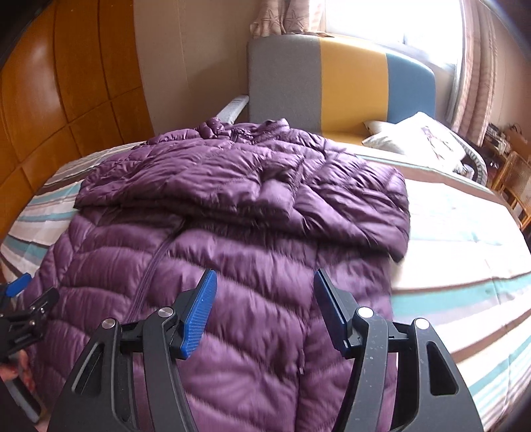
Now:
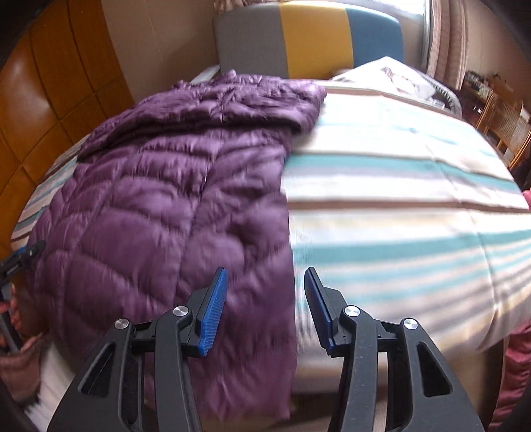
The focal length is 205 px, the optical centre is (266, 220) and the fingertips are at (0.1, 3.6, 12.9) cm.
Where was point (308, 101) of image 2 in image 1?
[402, 209]
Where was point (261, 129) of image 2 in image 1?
[360, 259]
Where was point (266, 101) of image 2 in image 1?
[362, 206]
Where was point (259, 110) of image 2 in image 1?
[353, 221]
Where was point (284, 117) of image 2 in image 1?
[390, 244]
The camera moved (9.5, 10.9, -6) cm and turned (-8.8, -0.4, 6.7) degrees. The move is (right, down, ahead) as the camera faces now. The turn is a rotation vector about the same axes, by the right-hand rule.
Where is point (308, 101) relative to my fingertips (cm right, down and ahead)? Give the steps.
Match in image 1: (402, 209)
Lens distortion: too large to triangulate
Depth by eye ≈ 25.9 cm
Right of the camera ≈ 6.2 cm
Down from the camera ≈ -17.4 cm
Offset = (right, down, depth) − fingertips = (6.2, -17.4, 25.9) − (0.1, 3.6, 12.9) = (6.1, -21.0, 13.0) cm
If I closed now, would that point be between the fingertips? no
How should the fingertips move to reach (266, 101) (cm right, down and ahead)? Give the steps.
Match in image 1: (362, 206)
Lens distortion: large, but it mostly cancels out here
Corrected for the turn = (362, 206) rotated by (8.8, 0.4, -6.7) degrees = (362, 162)
Shift in x = 362 − 266 = 96 px
Pixels from centre = 362 − 266 = 96 px
Depth = (focal length × move right − pixels from centre × move ahead) ÷ shift = (205 × 9.5 − 96 × (-6)) ÷ 96 = (1947.5 − (-576)) ÷ 96 = 2523.5 ÷ 96 = 26.3 cm
Right of the camera ≈ 0.1 cm
Down from the camera ≈ -17.2 cm
Offset = (right, down, depth) − fingertips = (0.1, -17.2, 26.3) − (0.1, 3.6, 12.9) = (0.0, -20.8, 13.4) cm
If I closed now, would that point be between the fingertips? no
